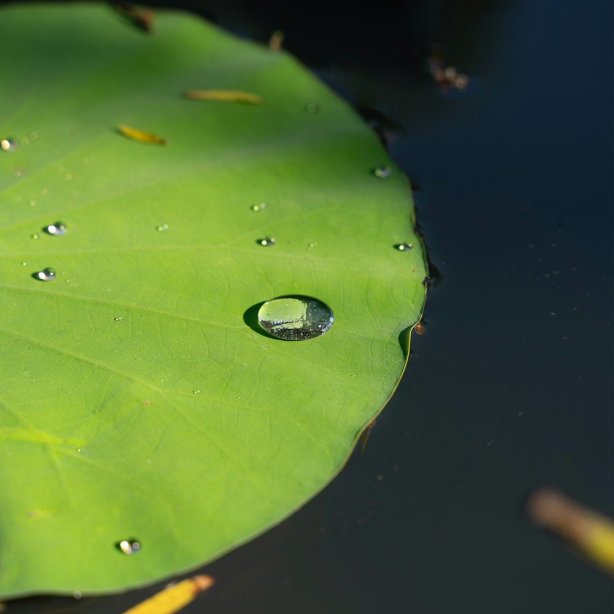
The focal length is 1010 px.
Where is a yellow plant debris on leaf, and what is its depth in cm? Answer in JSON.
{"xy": [225, 96], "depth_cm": 26.0}
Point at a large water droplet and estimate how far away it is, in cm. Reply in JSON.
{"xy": [295, 317], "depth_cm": 20.5}
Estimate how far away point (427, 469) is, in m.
0.19
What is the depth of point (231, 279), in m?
0.21
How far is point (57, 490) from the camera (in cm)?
18.2
